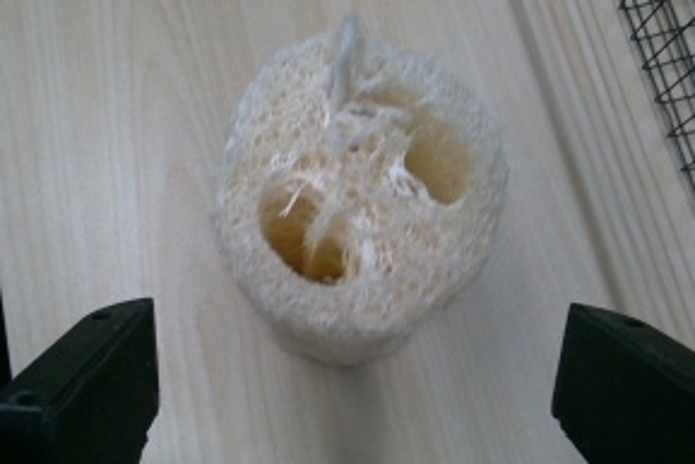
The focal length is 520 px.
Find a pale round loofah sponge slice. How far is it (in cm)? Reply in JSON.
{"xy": [359, 198], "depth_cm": 10.0}
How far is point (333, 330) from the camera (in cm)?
10.1
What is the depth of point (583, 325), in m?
0.090
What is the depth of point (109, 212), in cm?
18.7
